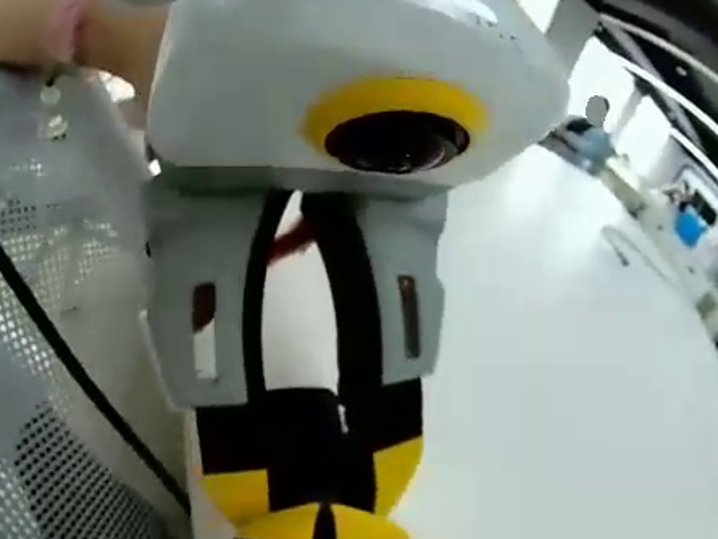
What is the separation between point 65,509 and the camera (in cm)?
7.6

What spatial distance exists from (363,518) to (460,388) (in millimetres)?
120

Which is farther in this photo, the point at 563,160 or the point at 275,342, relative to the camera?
the point at 563,160

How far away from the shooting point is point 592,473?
16.7cm

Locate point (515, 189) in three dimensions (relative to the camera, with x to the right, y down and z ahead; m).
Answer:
(0.228, -0.125, 0.456)

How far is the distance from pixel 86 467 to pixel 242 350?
11.6cm

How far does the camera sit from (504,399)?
0.619ft

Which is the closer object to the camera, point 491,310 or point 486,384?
point 486,384

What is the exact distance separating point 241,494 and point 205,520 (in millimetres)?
41

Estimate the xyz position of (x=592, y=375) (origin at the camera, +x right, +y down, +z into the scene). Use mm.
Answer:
(205, 77, 235)

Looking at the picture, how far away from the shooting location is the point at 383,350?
0.100 meters

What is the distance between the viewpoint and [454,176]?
2.88 inches

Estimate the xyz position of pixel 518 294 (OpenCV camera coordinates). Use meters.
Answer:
(0.136, 0.016, 0.270)

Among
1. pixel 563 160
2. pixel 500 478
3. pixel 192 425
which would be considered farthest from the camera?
pixel 563 160

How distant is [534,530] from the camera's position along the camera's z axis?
131 millimetres

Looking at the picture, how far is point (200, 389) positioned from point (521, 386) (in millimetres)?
199

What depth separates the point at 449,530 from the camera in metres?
0.124

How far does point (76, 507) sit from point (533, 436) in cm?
25.2

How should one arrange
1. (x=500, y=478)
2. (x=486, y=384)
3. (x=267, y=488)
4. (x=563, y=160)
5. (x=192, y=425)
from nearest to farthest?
(x=267, y=488), (x=192, y=425), (x=500, y=478), (x=486, y=384), (x=563, y=160)

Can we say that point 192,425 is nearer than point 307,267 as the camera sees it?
Yes

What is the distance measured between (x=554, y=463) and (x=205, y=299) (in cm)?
21.6

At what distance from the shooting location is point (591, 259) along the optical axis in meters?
0.402

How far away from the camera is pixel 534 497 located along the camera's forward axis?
0.146 metres
